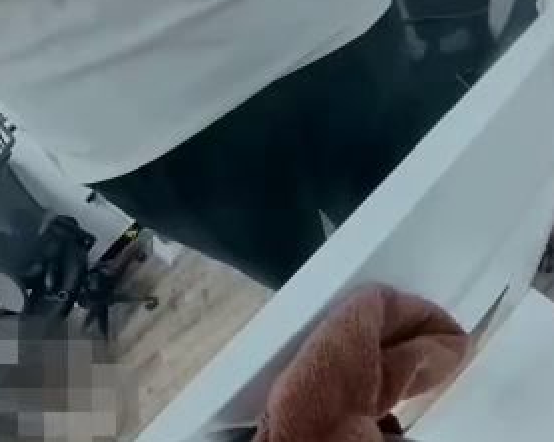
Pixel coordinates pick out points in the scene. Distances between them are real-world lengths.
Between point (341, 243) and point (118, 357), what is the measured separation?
1.70 meters

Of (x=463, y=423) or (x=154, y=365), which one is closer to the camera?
(x=463, y=423)

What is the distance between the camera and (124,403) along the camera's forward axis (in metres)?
1.21

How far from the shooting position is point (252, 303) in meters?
1.17

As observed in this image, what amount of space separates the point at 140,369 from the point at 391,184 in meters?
1.53

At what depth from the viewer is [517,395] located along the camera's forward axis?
1.016ft

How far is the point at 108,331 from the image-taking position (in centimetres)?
152.7

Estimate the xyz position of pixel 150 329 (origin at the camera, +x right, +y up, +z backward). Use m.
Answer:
(-0.632, -0.519, -1.364)

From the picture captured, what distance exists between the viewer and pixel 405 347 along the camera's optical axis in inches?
4.04

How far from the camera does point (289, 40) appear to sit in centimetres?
24.0

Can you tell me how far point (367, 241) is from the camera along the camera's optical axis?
104 mm

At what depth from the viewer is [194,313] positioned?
1.27 metres

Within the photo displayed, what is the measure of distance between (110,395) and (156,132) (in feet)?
5.26

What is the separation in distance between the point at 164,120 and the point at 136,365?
144.0 cm

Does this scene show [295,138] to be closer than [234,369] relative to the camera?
No

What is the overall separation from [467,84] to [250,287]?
102.4cm

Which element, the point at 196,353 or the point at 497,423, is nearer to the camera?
the point at 497,423

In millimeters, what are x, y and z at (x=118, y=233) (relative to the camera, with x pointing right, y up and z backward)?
(-1021, -62, -1840)

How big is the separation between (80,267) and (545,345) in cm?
152.7

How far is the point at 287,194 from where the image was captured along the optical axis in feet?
1.19

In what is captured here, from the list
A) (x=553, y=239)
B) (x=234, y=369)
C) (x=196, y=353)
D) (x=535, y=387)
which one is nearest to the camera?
(x=234, y=369)

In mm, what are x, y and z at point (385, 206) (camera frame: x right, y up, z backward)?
(40, 6, -108)

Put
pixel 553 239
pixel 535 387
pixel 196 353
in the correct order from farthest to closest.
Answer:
pixel 196 353 → pixel 553 239 → pixel 535 387
